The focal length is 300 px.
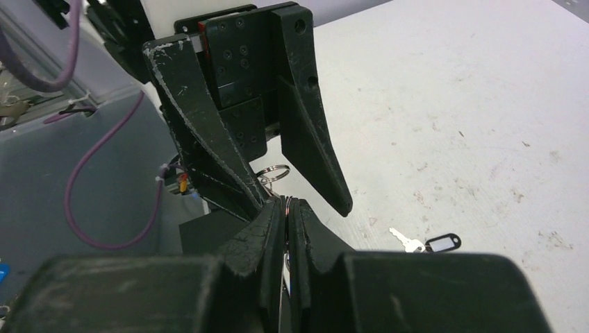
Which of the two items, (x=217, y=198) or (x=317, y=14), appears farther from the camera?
(x=317, y=14)

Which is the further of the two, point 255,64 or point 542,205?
point 542,205

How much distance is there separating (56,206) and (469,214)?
688mm

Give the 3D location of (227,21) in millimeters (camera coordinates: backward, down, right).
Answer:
(-157, -76, -34)

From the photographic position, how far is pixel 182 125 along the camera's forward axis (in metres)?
0.17

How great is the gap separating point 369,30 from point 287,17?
576 millimetres

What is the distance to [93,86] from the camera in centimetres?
65.1

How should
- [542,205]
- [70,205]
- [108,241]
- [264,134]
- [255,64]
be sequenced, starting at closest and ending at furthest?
[255,64]
[264,134]
[542,205]
[108,241]
[70,205]

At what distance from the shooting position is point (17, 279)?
47.7 centimetres

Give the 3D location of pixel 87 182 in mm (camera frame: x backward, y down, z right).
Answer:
(-559, 30, -384)

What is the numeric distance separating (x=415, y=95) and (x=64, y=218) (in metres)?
0.66

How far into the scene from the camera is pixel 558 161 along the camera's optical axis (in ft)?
1.45

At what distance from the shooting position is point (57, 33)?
0.56 m

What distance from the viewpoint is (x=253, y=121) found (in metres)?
0.20

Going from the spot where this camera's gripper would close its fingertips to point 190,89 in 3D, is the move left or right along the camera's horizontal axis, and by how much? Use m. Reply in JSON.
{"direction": "left", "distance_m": 0.047}

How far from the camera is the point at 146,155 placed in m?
0.57

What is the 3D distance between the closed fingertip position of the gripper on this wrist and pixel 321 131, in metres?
0.05

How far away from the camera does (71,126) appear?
0.65m

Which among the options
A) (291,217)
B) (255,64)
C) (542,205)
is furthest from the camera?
(542,205)

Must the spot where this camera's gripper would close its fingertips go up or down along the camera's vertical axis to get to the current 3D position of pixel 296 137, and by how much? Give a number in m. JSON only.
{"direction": "up", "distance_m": 0.037}

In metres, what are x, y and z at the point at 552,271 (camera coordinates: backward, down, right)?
(-0.369, 0.131, 0.322)

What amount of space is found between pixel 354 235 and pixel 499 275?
41.3 centimetres

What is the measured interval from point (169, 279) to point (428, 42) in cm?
70.6

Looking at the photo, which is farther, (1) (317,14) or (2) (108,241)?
(1) (317,14)

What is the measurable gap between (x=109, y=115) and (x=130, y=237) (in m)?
0.31

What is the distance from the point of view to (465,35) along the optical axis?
61.1 centimetres

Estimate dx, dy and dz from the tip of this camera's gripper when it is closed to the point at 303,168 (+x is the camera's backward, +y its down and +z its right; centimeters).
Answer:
(-5.4, -1.6, 1.0)
